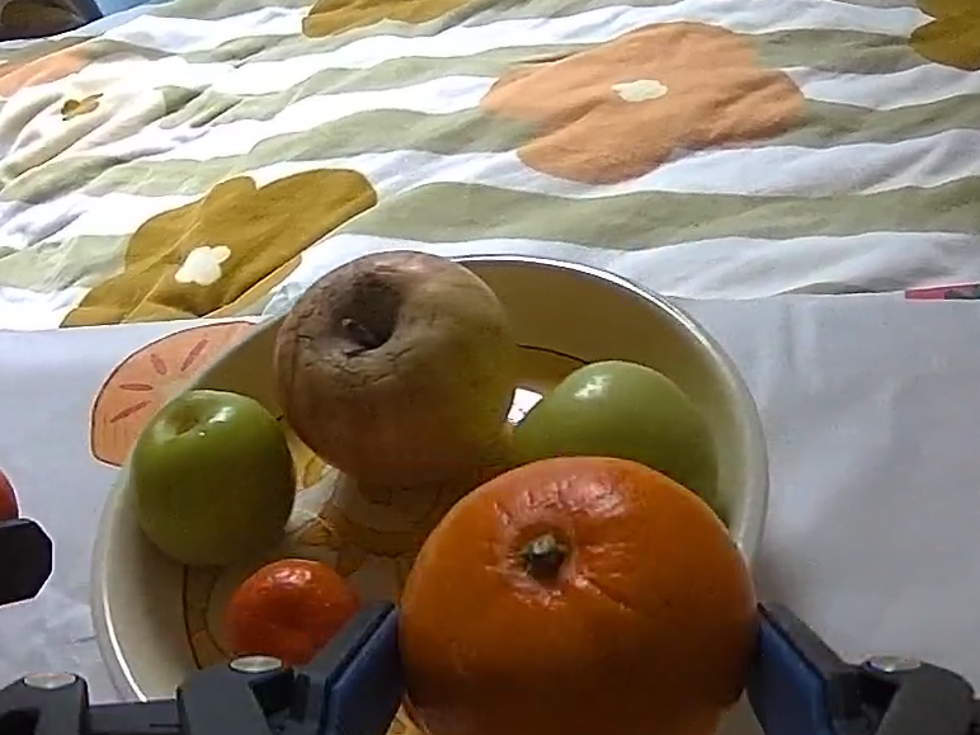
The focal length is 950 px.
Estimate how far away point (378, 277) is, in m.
0.274
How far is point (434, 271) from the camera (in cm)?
27.8
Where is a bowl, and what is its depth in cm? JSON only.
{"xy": [150, 603], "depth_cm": 26.4}
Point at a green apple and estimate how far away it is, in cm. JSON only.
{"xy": [213, 471], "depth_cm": 26.0}
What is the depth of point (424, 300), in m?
0.269
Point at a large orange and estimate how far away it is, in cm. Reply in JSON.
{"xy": [580, 603], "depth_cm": 11.9}
